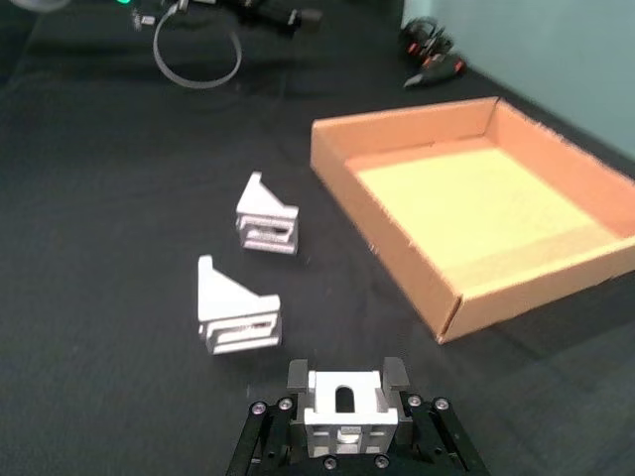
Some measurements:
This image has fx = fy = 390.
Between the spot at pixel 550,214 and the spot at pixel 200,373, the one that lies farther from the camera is the spot at pixel 550,214.
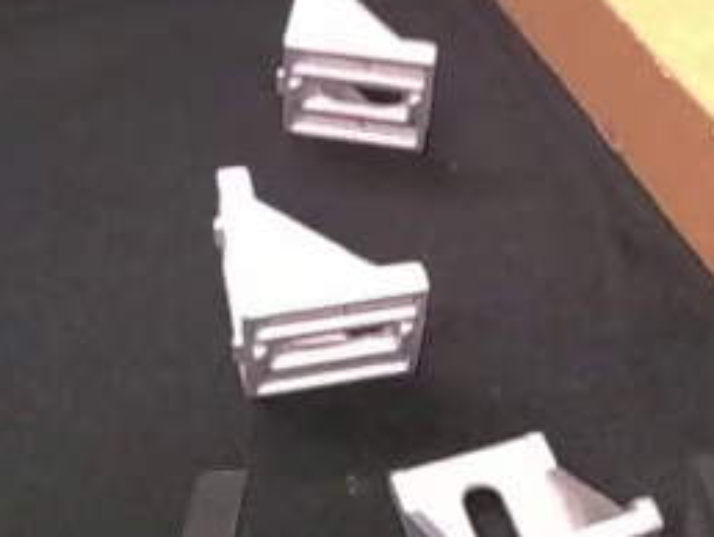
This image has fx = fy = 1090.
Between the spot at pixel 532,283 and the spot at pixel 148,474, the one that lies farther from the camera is the spot at pixel 532,283.
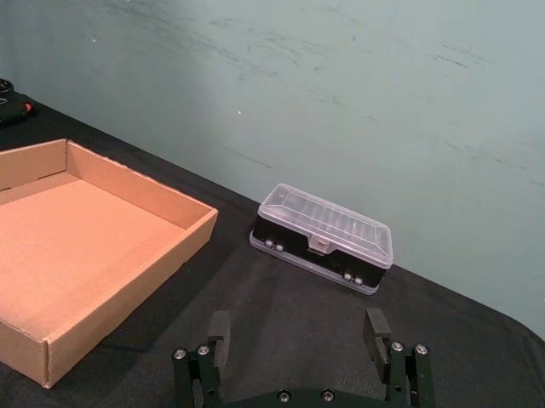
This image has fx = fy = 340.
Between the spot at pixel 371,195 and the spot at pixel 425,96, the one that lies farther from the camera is the spot at pixel 371,195.
